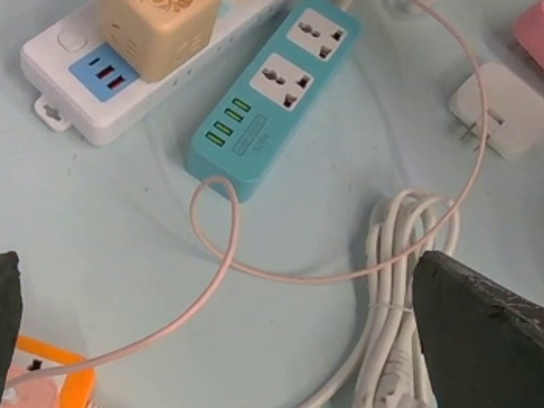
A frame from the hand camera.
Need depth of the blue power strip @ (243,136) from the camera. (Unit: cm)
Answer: 41.9 cm.
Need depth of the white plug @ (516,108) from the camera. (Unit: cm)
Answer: 48.4 cm.
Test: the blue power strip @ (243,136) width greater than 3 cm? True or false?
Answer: True.
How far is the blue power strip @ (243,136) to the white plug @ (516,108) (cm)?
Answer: 21.2 cm.
